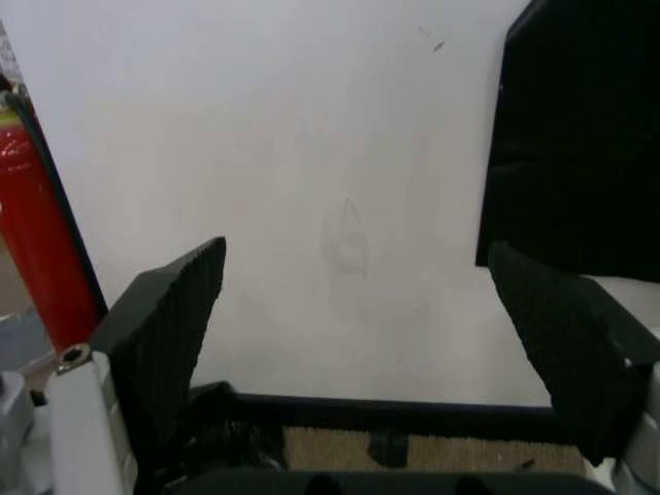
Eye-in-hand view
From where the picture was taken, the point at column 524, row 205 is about 0.398 metres away.
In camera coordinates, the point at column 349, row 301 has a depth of 0.492 metres.
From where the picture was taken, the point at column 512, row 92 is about 0.357 metres away.
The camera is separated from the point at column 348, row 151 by 0.417 metres.
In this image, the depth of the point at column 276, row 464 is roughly 0.530 metres.
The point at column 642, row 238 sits 0.381 metres from the camera.
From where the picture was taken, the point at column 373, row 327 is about 0.502 metres away.
